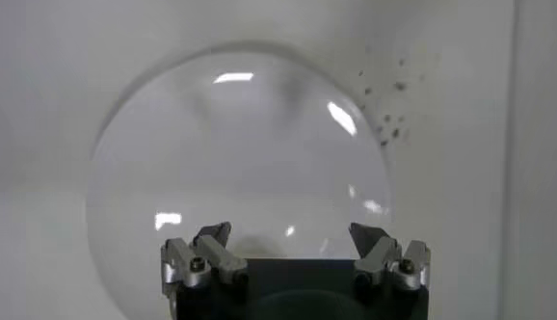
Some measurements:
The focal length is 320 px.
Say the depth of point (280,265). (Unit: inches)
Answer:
roughly 6.4 in
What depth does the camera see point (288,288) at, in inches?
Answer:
roughly 5.8 in
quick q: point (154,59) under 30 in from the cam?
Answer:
yep
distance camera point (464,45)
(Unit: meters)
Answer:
roughly 0.381 m
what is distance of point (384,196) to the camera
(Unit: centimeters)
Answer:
roughly 35.4 cm
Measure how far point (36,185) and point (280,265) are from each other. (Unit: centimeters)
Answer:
roughly 29.6 cm
